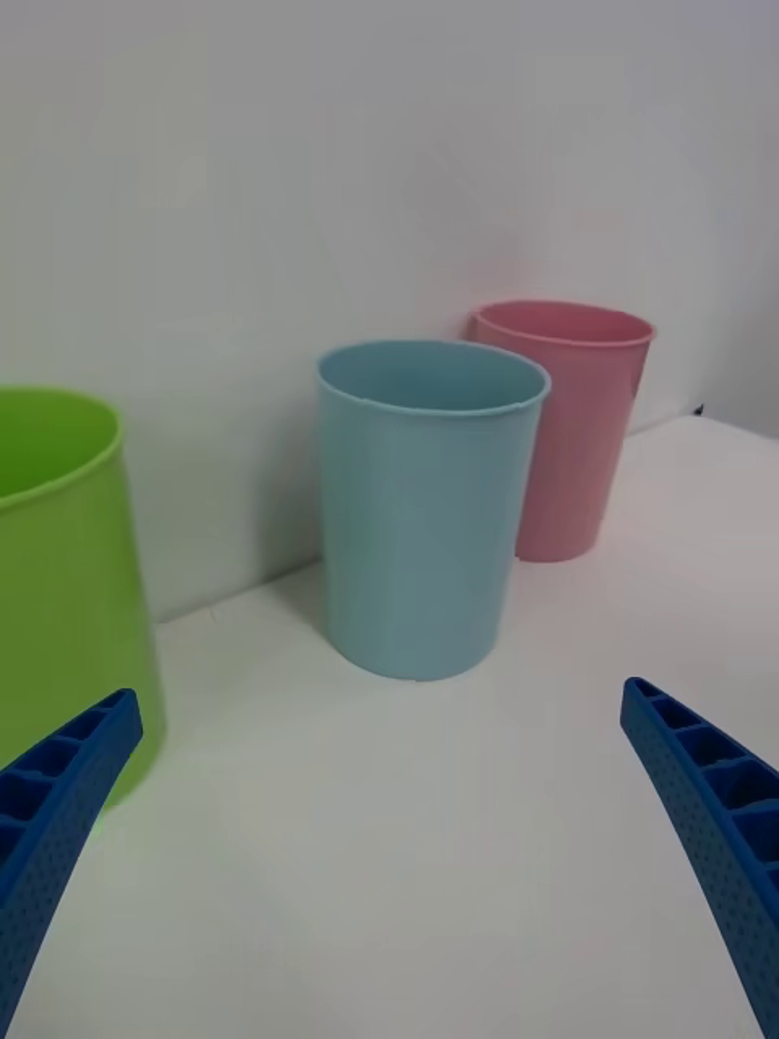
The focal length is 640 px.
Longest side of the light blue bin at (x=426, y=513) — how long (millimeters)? 269 millimeters
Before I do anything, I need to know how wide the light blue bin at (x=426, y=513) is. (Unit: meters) 0.144 meters
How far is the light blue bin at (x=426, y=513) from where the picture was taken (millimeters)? 419 millimeters
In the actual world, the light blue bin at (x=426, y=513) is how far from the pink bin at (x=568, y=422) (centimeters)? 21.4 centimeters
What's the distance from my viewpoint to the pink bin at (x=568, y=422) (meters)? 0.563 meters
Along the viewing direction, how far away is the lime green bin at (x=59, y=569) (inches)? 11.7 inches
